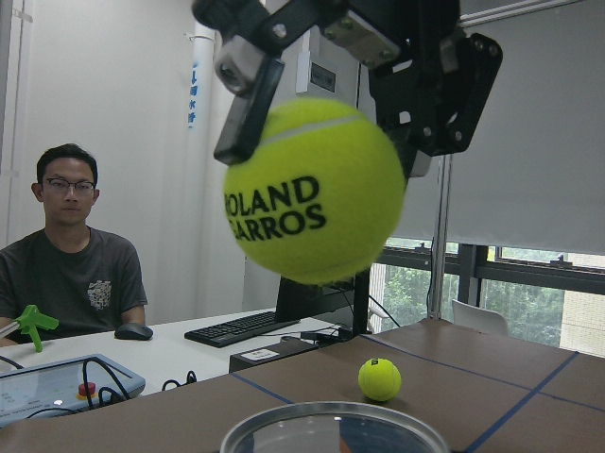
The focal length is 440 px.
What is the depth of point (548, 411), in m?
0.718
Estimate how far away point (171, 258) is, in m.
2.628
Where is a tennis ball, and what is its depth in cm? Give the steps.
Position in the image: (314, 203)
Opposite edges: (263, 266), (369, 122)
Span in the image = sqrt((369 - 263)^2 + (266 - 122)^2) = 179 px
Physical span: about 6.1 cm
Distance from the camera = focal length * physical span / span in the image = 440 * 6.1 / 179 = 15.0 cm
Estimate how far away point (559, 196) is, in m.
2.342
